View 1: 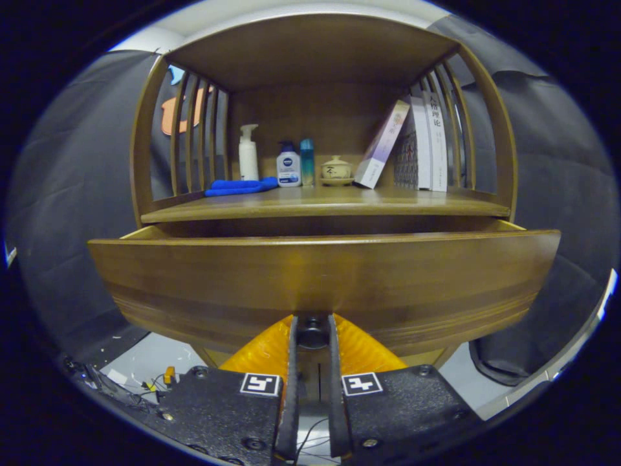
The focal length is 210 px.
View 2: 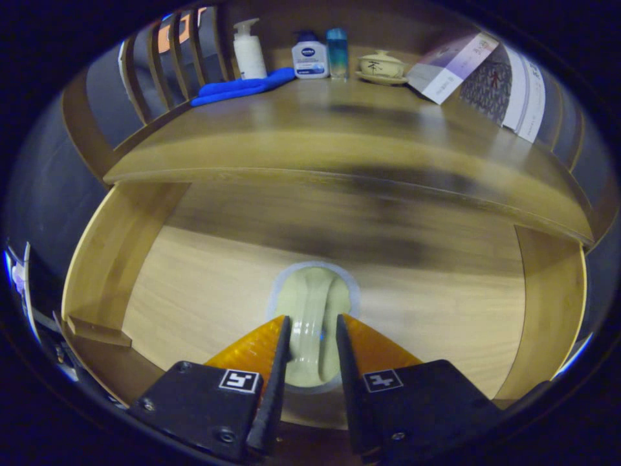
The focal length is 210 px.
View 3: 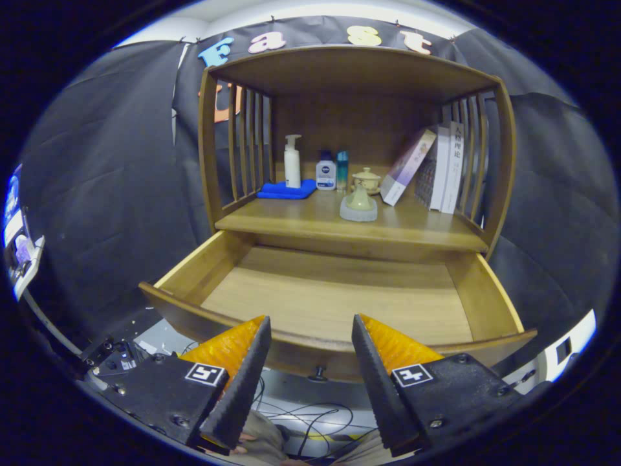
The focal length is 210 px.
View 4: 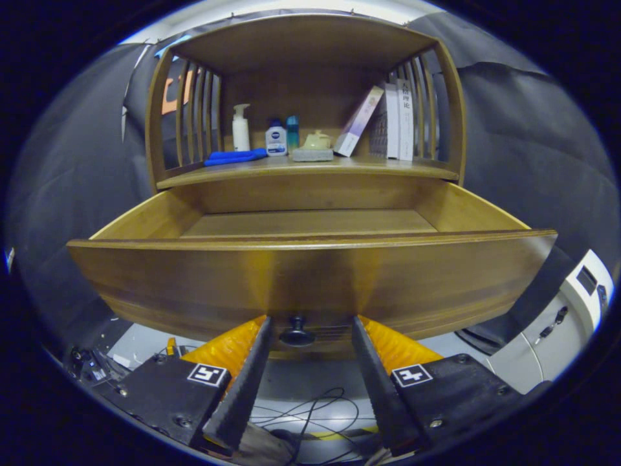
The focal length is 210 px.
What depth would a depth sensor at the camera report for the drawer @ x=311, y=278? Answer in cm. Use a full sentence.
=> The estimated depth of the drawer @ x=311, y=278 from the camera is 12 cm.
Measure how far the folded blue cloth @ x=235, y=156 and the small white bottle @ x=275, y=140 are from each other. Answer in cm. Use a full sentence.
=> The real-world distance between the folded blue cloth @ x=235, y=156 and the small white bottle @ x=275, y=140 is approximately 15 cm.
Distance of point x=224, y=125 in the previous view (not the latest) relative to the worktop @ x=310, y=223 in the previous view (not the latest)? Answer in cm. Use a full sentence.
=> A straight line from the worktop @ x=310, y=223 in the previous view (not the latest) to point x=224, y=125 in the previous view (not the latest) would be 91 cm long.
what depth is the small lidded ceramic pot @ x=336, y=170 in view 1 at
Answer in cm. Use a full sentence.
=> The camera is separated from the small lidded ceramic pot @ x=336, y=170 in view 1 by 46 cm.
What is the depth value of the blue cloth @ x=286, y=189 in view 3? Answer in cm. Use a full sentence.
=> Looking through the camera, the blue cloth @ x=286, y=189 in view 3 is about 54 cm away.
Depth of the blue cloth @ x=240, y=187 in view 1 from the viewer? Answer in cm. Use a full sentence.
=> The distance from the camera to the blue cloth @ x=240, y=187 in view 1 is 43 cm.
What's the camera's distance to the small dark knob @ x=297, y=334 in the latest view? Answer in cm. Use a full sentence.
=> The depth at the small dark knob @ x=297, y=334 in the latest view is 13 cm.
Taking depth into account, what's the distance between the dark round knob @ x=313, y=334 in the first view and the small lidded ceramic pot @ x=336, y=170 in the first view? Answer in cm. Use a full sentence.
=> The dark round knob @ x=313, y=334 in the first view and the small lidded ceramic pot @ x=336, y=170 in the first view are 43 cm apart.
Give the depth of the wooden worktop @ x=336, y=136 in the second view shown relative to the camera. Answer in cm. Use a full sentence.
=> The wooden worktop @ x=336, y=136 in the second view shown has a depth from the camera of 11 cm.
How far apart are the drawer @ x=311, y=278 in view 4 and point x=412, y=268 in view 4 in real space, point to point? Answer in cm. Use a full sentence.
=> The distance of the drawer @ x=311, y=278 in view 4 from point x=412, y=268 in view 4 is about 6 cm.
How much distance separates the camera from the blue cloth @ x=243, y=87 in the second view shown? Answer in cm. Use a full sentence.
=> The z-distance from the camera to the blue cloth @ x=243, y=87 in the second view shown is 22 cm.
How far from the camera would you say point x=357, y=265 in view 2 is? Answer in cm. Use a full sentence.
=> The camera sees point x=357, y=265 in view 2 at a depth of 19 cm.
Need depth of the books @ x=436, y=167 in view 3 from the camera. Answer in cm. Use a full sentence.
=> The camera is separated from the books @ x=436, y=167 in view 3 by 40 cm.
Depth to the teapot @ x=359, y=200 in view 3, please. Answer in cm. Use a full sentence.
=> The teapot @ x=359, y=200 in view 3 is at a depth of 38 cm.
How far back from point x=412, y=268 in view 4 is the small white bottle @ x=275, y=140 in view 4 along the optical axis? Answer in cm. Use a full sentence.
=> How much farther the small white bottle @ x=275, y=140 in view 4 is than point x=412, y=268 in view 4 from the camera: 43 cm.
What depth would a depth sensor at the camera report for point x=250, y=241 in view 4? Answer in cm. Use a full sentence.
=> The camera sees point x=250, y=241 in view 4 at a depth of 12 cm.
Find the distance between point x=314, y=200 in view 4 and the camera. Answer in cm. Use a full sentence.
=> Point x=314, y=200 in view 4 is at a depth of 42 cm.
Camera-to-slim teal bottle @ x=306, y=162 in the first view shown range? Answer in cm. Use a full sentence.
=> The image puts the slim teal bottle @ x=306, y=162 in the first view shown at a depth of 51 cm.
